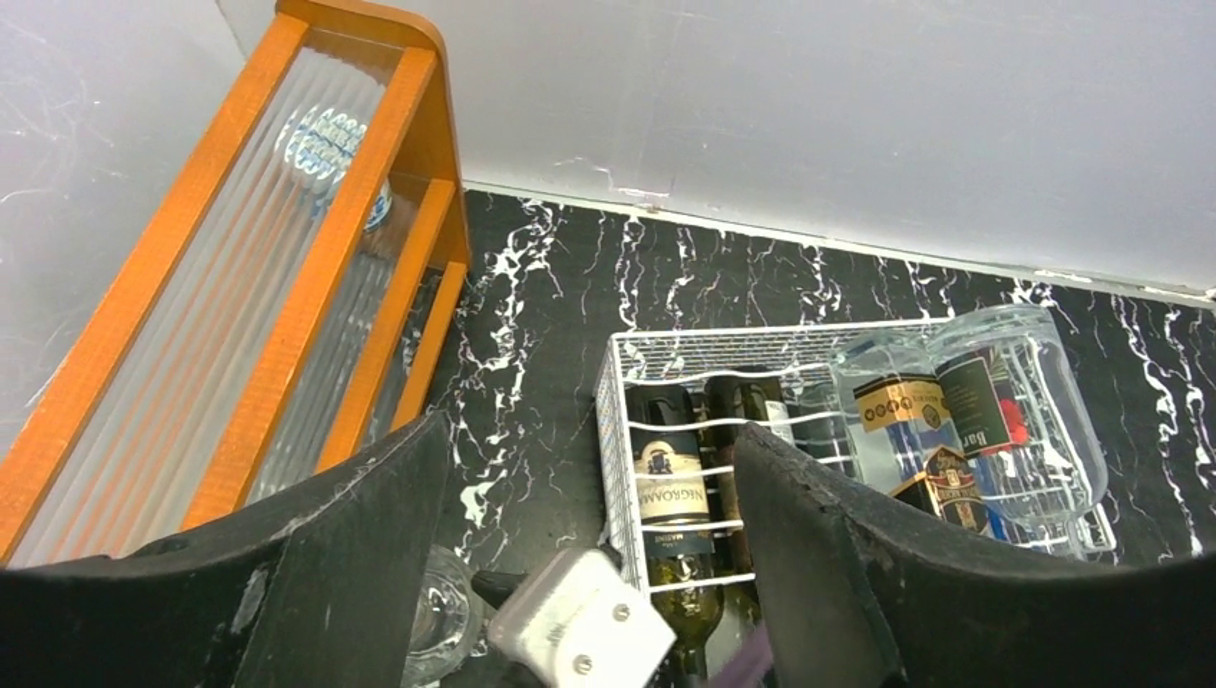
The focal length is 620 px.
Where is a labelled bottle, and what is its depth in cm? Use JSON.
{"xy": [896, 414], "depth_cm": 46.1}
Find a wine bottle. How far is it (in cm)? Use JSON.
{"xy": [673, 502], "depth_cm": 51.0}
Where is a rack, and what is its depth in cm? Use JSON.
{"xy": [681, 357], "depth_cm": 53.6}
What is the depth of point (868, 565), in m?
0.076
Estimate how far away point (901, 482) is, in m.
0.452
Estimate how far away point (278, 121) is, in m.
0.402
